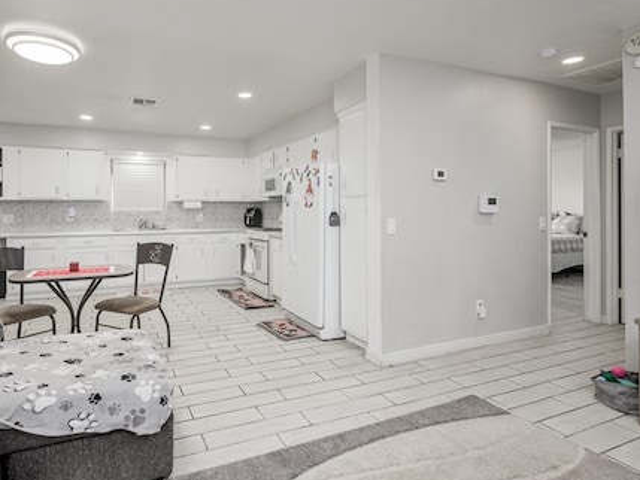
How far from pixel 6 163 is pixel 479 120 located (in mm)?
6162

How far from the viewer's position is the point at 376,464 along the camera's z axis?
83.8 inches

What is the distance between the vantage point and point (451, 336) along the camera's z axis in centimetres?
387

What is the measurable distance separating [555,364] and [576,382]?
1.14 feet

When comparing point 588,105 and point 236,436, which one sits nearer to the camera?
point 236,436

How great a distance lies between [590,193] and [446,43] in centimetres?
284

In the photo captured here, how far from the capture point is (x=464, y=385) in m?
3.18

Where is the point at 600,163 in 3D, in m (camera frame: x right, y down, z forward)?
(3.05, -0.88, 4.83)

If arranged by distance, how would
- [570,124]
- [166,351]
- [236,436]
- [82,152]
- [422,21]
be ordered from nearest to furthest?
[236,436]
[422,21]
[166,351]
[570,124]
[82,152]

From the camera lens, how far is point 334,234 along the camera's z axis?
405 cm

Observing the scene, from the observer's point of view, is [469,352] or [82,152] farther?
[82,152]

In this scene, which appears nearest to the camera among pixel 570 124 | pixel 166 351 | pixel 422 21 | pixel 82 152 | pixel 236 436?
pixel 236 436

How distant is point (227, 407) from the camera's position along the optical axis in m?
2.61

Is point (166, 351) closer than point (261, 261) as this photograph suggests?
Yes

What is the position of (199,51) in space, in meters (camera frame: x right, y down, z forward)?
(-1.00, -1.56, 3.01)

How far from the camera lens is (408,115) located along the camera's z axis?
3459 millimetres

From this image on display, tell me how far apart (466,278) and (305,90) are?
8.27ft

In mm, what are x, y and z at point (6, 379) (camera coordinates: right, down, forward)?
(-1435, 638, 1646)

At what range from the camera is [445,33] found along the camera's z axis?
299cm

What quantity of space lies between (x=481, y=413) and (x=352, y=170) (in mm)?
2180

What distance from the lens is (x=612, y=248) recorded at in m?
4.83

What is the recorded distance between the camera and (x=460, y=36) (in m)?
3.06

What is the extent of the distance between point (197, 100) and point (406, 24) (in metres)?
2.62
